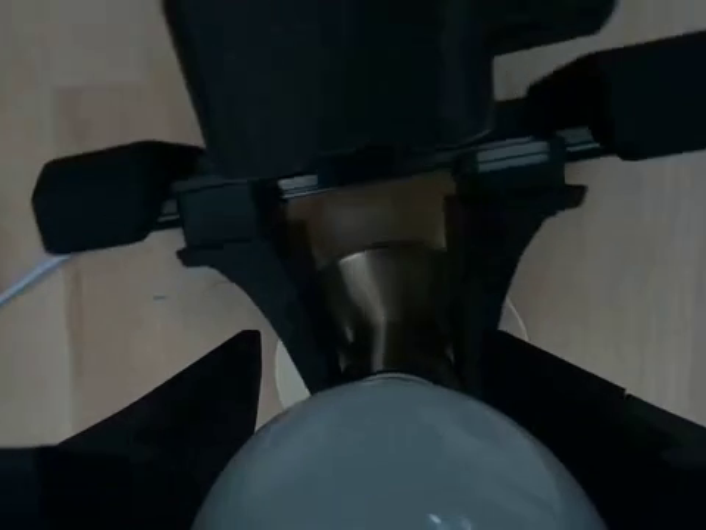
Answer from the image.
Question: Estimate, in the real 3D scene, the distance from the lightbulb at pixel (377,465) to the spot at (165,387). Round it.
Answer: 4 centimetres

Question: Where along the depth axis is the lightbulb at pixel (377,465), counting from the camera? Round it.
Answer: 6 centimetres

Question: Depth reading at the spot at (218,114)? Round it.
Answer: 8 centimetres

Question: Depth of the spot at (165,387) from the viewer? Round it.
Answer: 7 centimetres

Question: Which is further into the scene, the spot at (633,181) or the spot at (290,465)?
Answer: The spot at (633,181)

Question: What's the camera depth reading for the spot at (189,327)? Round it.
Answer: 20 centimetres

